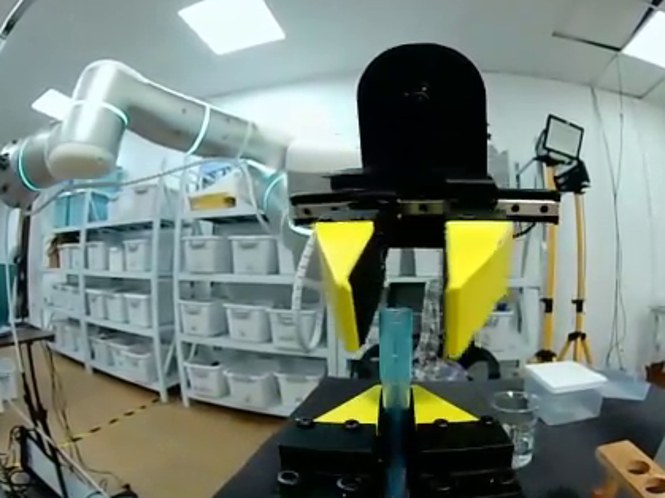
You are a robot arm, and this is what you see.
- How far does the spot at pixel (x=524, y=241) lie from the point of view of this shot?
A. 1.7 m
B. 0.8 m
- A
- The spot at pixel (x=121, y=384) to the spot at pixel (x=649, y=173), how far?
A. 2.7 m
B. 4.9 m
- B
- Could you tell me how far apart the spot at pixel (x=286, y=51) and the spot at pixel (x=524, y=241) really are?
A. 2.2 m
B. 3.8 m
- A
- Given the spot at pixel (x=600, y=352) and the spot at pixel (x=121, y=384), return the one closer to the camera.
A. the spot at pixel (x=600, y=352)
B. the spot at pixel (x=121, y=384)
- A
